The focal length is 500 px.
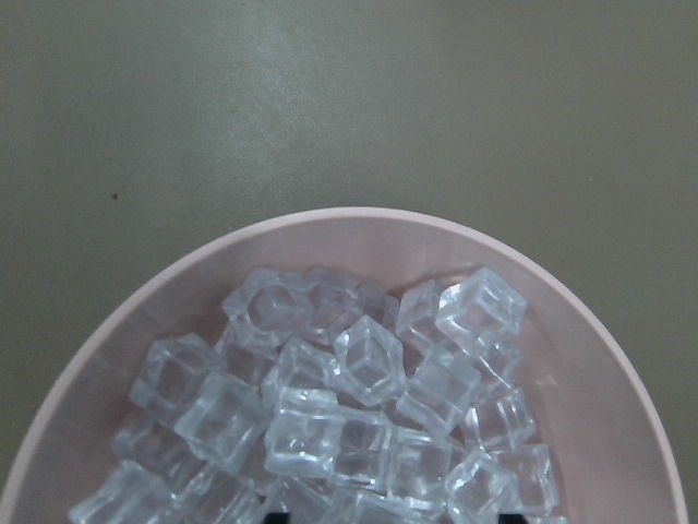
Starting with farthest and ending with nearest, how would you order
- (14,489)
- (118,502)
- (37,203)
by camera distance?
1. (37,203)
2. (118,502)
3. (14,489)

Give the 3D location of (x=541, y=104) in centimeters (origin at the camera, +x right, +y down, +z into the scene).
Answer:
(11.8, -9.6, 31.1)

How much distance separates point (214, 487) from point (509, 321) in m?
0.119

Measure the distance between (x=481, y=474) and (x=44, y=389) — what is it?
188 millimetres

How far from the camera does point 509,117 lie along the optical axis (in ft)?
0.998

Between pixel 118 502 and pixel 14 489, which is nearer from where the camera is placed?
pixel 14 489

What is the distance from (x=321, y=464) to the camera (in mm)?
174

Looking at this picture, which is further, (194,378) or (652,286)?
(652,286)

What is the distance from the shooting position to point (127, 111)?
10.16 inches

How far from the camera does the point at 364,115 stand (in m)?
0.285

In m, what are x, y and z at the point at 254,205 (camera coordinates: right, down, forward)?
(-0.049, -0.028, 0.260)

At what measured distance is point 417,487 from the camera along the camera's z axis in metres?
0.178

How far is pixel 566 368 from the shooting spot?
0.187 metres

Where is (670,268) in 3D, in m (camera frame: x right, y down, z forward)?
(0.192, 0.005, 0.303)

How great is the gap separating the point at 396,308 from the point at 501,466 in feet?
0.233

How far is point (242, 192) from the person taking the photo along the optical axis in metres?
0.260

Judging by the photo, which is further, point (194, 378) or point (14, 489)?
point (194, 378)

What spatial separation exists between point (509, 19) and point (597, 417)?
0.253 m

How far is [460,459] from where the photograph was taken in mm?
185

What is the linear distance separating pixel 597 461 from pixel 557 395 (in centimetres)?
2.6

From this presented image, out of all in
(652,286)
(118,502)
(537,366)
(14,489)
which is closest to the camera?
(14,489)

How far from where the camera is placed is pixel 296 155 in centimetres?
27.1

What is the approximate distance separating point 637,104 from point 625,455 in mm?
244
